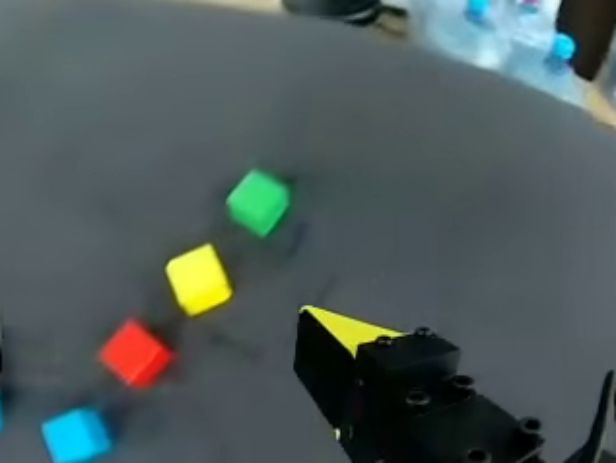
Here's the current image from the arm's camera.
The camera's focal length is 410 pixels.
<question>Tell me the distance from the viewpoint to the green cube near 257,201.
A: 28.3 centimeters
B: 43.8 centimeters
C: 67.9 centimeters
D: 105.3 centimeters</question>
<answer>A</answer>
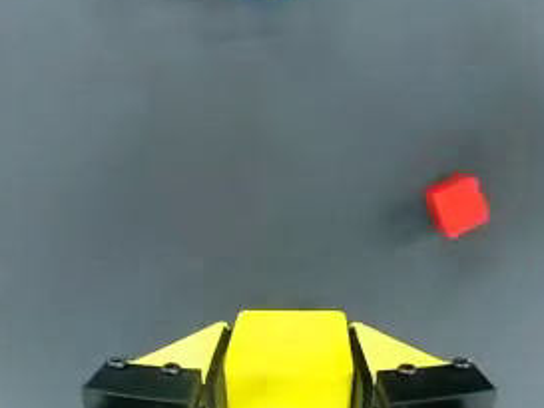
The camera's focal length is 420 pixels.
<question>Tell me the distance from the viewpoint to the yellow cube near 287,383.
A: 42.0 centimeters
B: 9.5 centimeters
C: 20.0 centimeters
D: 88.5 centimeters</question>
<answer>B</answer>
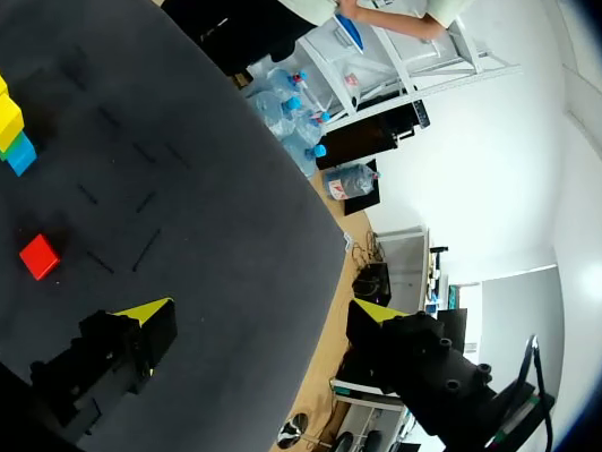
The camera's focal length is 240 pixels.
<question>Tell me the distance from the viewpoint to pixel 196,339.
A: 53.1 centimeters
B: 5.7 centimeters
C: 12.0 centimeters
D: 25.3 centimeters</question>
<answer>D</answer>
